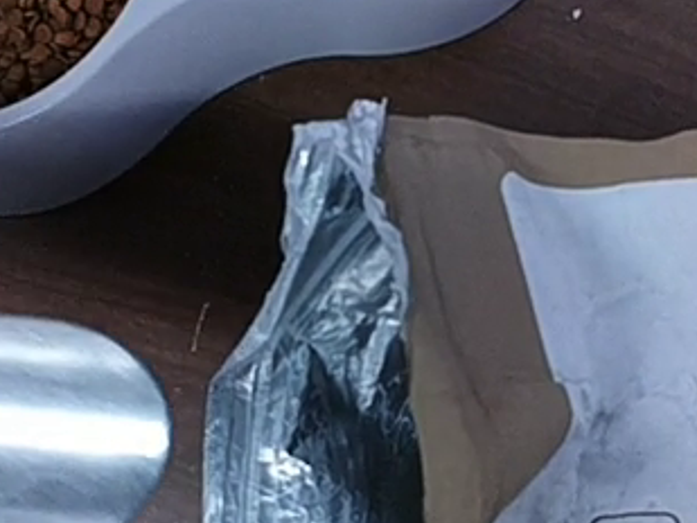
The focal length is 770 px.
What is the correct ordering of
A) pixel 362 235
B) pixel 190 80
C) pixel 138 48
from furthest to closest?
1. pixel 190 80
2. pixel 138 48
3. pixel 362 235

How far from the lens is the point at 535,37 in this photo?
0.29 metres

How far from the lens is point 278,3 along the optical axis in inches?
10.37

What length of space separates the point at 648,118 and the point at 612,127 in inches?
0.65

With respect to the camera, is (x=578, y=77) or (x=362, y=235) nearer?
(x=362, y=235)

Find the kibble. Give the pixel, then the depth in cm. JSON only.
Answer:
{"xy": [46, 3], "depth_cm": 28.2}

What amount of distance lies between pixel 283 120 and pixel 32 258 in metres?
0.11

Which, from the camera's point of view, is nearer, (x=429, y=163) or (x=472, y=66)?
(x=429, y=163)

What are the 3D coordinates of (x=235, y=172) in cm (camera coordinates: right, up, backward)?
(-4.3, 3.4, -29.0)

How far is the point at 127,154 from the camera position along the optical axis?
0.936 ft

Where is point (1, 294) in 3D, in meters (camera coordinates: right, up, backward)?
(-0.139, -0.012, -0.285)

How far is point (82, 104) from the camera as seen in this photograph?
9.90 inches

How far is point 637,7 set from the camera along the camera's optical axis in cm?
29.6

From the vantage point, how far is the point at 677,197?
13.7 centimetres

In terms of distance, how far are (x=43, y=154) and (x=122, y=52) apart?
0.156ft

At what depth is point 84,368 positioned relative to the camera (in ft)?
0.48

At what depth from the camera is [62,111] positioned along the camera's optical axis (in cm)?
24.9
